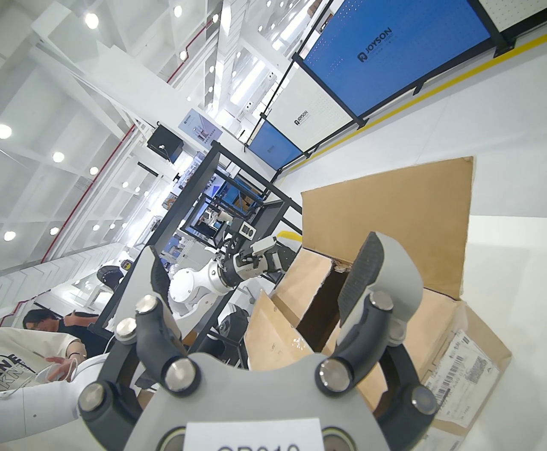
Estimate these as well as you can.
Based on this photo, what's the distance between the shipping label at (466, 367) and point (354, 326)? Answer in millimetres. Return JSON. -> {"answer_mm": 216}
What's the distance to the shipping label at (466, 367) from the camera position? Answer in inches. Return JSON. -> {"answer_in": 7.1}
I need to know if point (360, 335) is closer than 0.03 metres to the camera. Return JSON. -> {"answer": false}
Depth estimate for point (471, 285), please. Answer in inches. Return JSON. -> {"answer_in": 11.4}
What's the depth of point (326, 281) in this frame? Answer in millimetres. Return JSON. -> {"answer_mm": 336}
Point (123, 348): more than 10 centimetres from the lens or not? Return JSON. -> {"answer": false}
